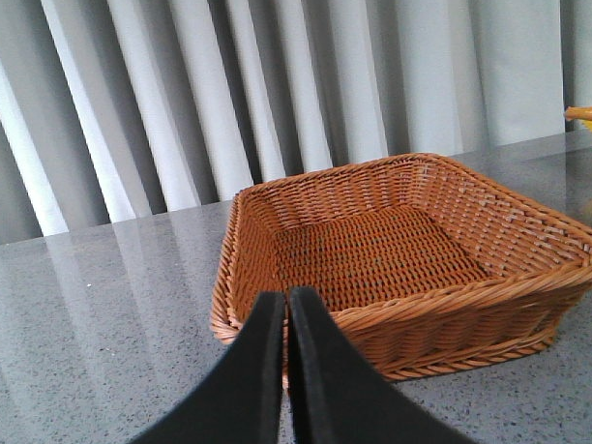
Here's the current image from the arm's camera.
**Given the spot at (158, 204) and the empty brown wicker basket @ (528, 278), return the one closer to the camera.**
The nearer one is the empty brown wicker basket @ (528, 278).

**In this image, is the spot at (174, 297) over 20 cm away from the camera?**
Yes

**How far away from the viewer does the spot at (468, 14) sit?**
That's 71.1 cm.

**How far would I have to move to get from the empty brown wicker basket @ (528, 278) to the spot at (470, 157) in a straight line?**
About 53.5 cm.

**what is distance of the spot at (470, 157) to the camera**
About 75.6 cm from the camera.

